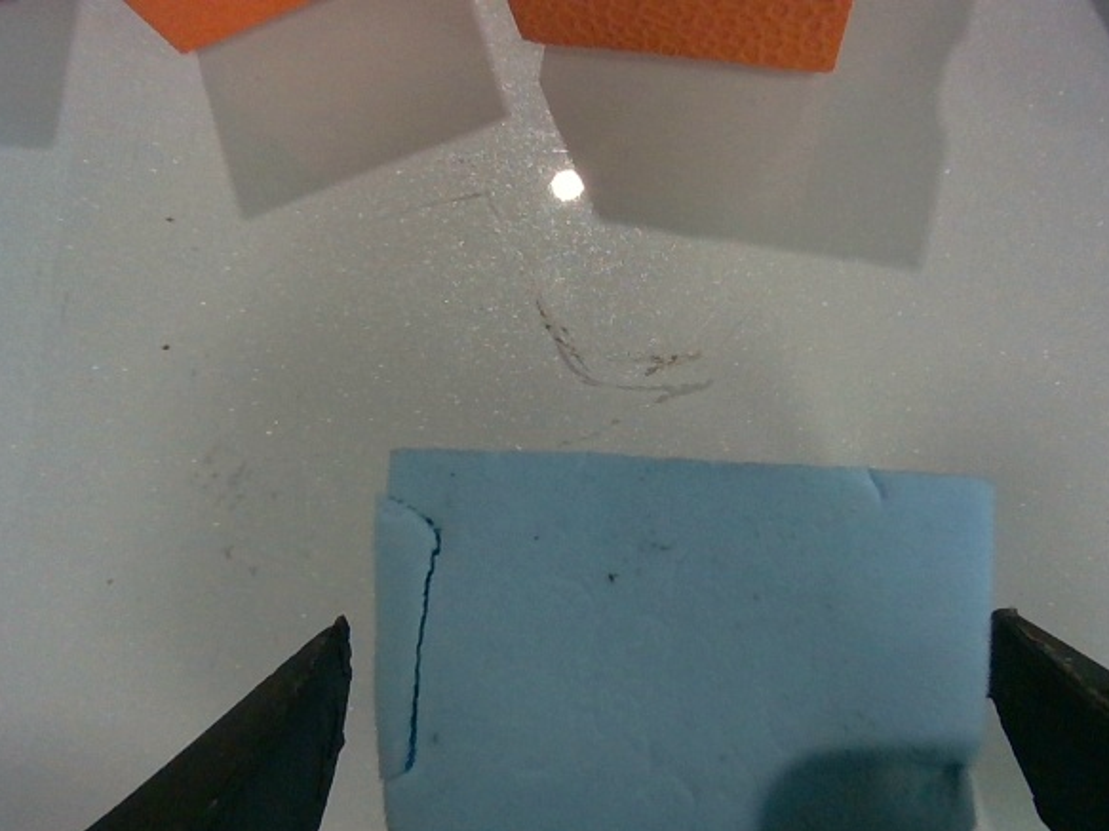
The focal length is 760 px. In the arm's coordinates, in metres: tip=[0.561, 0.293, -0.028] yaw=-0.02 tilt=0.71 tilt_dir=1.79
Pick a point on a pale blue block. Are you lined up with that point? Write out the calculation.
Pale blue block: pixel (685, 649)
Spot straight below the gripper: (631, 635)
Gap right in the picture ≈ 0.009 m
Gap up in the picture ≈ 0.000 m
Picture right, in the arm's axes = (cos(yaw), sin(yaw)) = (cos(-0.02), sin(-0.02)) = (1.000, -0.020)
Picture up, in the arm's axes = (-sin(yaw), cos(yaw)) = (0.020, 1.000)
Move = gap right × picture right + gap up × picture up = 0.009 × (1.000, -0.020) + 0.000 × (0.020, 1.000) = (0.009, 0.000) m
Goal = tip + move = (0.561, 0.293) + (0.009, 0.000) = (0.570, 0.293) m
Length of the move = √(0.009² + 0.000²) = 0.009 m
Lined up (within 0.02 m)? 0.009 < 0.02, so yes
